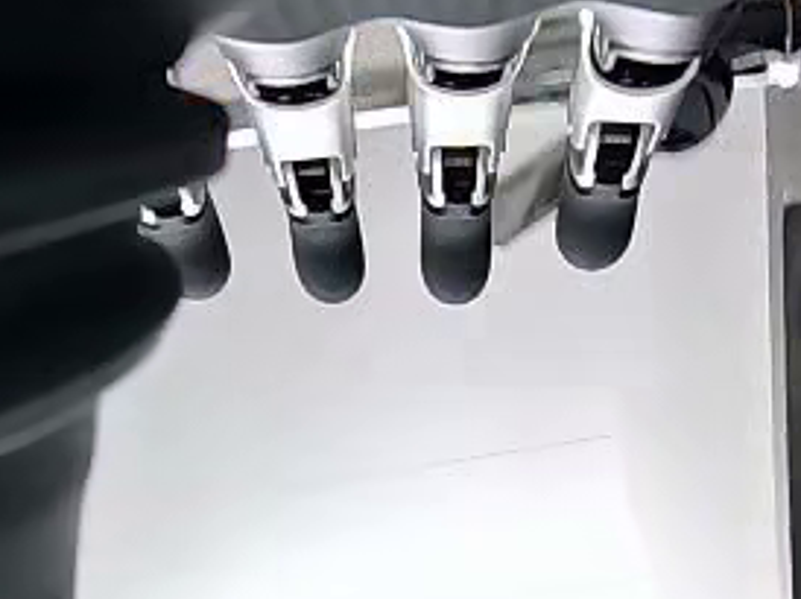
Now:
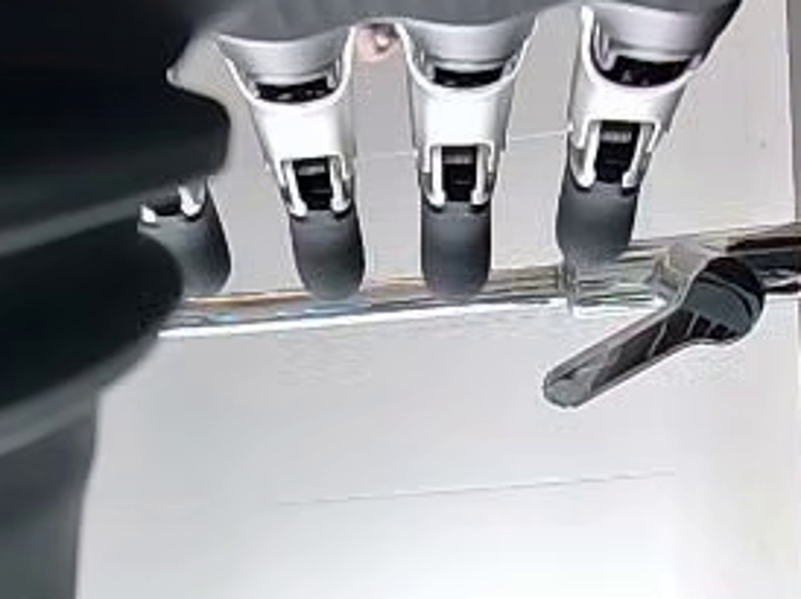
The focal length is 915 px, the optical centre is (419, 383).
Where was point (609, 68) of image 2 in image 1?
on the gripper
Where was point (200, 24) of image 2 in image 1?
on the gripper
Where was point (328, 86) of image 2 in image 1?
on the gripper
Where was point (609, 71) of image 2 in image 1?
on the gripper
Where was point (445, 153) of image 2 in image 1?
on the gripper
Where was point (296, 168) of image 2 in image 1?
on the gripper
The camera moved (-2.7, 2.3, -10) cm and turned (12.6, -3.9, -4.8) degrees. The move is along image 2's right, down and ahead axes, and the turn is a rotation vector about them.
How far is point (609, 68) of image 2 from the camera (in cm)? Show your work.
Match in image 1: it moves with the camera, so can't triangulate
Depth by eye ≈ 13.6 cm
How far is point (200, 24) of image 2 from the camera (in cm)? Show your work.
Match in image 1: it moves with the camera, so can't triangulate
Depth by eye ≈ 6.5 cm
